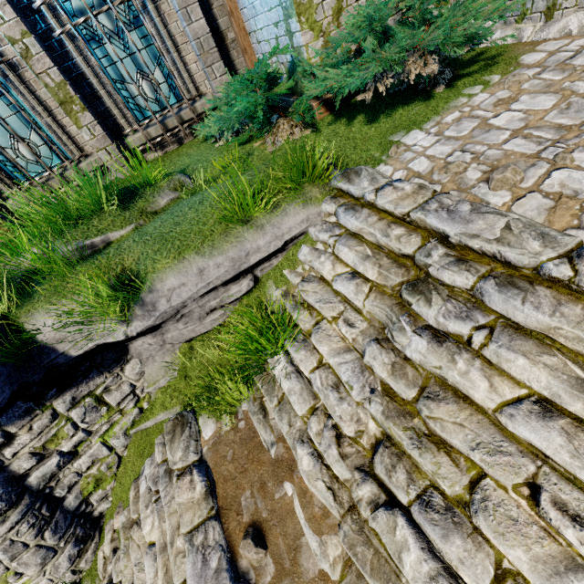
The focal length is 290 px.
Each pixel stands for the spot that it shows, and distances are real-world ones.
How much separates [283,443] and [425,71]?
496 centimetres

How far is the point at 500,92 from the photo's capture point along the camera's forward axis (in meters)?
3.72

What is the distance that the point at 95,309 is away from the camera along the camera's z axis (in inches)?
157

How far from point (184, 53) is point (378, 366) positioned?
7.68m

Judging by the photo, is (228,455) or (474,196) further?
(228,455)

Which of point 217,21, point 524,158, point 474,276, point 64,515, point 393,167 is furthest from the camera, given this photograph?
point 217,21

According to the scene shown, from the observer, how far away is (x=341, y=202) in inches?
161

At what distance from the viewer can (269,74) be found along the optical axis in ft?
17.0

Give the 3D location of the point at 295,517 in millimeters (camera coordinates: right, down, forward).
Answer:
(35, 2456, 3176)

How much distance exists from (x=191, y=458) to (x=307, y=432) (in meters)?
1.86

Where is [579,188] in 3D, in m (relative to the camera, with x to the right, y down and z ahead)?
(2.44, -0.88, 2.47)

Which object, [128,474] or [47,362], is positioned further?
[128,474]

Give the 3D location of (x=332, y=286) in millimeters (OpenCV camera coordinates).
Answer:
(543, -67, 3908)

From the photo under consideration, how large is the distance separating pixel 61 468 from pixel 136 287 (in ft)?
11.7

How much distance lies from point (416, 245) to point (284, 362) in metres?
2.22

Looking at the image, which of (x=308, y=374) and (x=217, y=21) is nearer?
(x=308, y=374)

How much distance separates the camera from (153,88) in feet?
21.8

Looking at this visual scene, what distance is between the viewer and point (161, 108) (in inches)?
271

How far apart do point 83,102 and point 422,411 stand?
26.5ft

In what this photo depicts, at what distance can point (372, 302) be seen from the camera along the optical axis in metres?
3.26

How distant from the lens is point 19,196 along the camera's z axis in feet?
15.0

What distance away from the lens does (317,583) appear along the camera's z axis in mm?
2805

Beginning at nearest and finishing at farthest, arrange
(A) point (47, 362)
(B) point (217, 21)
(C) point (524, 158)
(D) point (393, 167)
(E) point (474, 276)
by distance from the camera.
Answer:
(E) point (474, 276) → (C) point (524, 158) → (D) point (393, 167) → (A) point (47, 362) → (B) point (217, 21)
